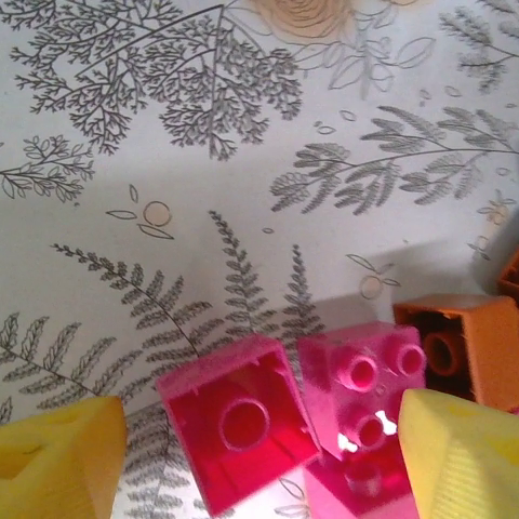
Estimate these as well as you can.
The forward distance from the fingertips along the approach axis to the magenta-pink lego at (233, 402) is 0.7 cm.
